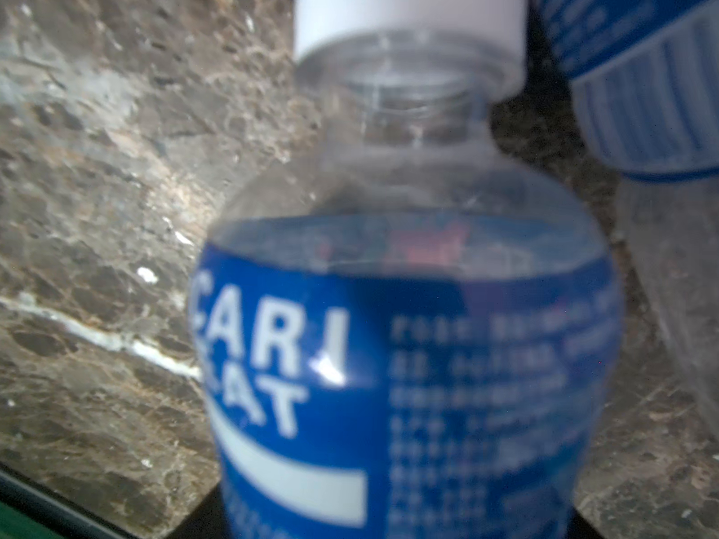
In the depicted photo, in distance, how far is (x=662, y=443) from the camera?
0.320 ft

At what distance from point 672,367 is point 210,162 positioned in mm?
151

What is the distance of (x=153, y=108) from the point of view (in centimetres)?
8.1

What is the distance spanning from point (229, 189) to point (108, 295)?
0.165 feet

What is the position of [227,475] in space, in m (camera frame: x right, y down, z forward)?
(-0.027, 0.039, 0.063)

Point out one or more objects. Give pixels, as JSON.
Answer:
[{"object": "blurred blue-labelled bottle", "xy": [402, 350]}]

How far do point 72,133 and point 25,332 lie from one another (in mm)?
63

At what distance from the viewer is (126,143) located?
3.30 inches

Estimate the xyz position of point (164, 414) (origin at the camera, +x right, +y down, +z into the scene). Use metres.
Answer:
(-0.067, 0.047, 0.109)

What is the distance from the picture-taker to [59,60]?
80 millimetres

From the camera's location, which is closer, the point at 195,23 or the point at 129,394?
the point at 195,23

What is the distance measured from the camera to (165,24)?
2.97 inches

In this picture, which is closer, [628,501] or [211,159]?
[211,159]

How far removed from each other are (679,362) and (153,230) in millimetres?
165

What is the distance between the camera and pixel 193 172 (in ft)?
0.277

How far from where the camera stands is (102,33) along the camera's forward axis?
77 millimetres

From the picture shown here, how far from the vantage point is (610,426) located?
0.097m

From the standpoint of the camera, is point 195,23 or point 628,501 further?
point 628,501
